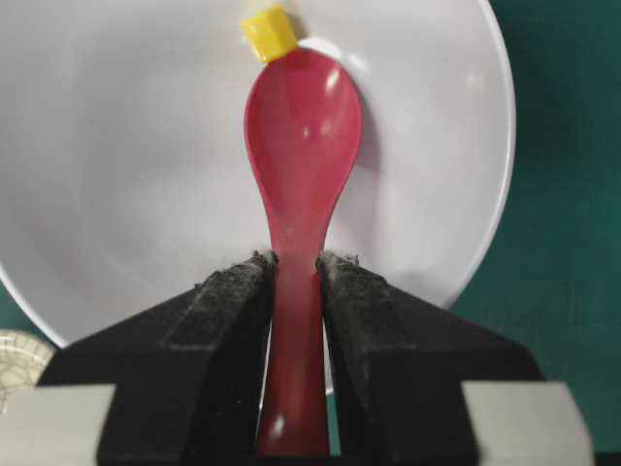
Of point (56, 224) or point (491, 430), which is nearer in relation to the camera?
point (491, 430)

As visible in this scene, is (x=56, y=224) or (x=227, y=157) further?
(x=227, y=157)

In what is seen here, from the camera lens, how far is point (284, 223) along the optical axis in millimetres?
175

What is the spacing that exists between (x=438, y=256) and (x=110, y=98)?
12.4 centimetres

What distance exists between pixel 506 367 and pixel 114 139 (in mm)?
176

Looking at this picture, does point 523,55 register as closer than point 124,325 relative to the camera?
No

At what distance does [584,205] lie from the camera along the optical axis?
0.798 feet

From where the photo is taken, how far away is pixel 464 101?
0.623ft

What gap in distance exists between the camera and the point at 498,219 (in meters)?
0.174

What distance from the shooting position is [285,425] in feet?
0.460

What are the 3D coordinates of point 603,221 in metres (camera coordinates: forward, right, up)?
(0.243, 0.115, 0.008)

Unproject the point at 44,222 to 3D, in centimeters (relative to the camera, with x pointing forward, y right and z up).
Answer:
(19.6, -8.1, 0.6)

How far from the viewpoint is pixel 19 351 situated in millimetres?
230

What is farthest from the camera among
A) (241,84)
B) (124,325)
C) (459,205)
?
(241,84)

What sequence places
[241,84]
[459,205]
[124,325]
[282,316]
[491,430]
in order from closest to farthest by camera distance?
[491,430] < [124,325] < [282,316] < [459,205] < [241,84]

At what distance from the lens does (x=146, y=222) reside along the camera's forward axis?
224mm

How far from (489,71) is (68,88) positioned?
13.2 centimetres

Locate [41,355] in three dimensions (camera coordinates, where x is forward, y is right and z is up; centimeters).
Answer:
(22.8, -9.6, -4.1)

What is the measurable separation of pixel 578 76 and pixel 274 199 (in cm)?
13.8

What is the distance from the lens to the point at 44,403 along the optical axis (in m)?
0.075

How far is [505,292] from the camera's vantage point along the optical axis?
24.7 centimetres

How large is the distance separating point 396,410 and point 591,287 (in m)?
0.197

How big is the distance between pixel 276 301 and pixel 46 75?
107 mm
